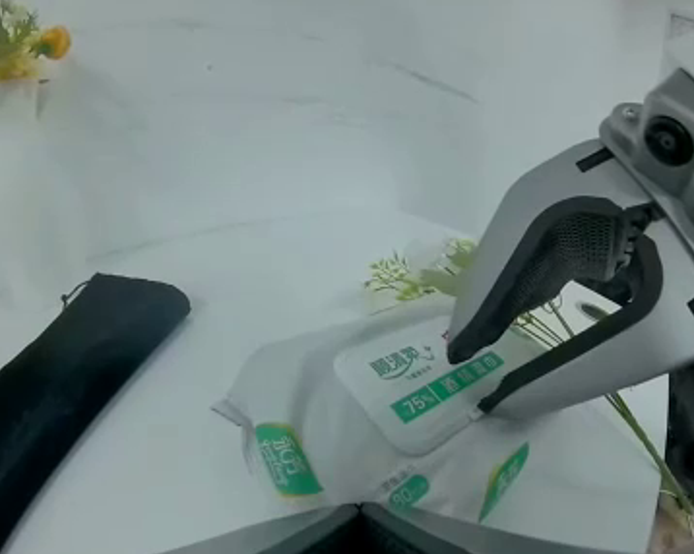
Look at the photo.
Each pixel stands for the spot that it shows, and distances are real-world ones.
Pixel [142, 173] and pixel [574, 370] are 51.6 cm apart.
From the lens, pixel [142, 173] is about 38.7 cm away.
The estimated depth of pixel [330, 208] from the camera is 60.8 cm.
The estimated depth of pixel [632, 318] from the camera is 7.7 cm.
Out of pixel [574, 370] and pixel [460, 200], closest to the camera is pixel [574, 370].
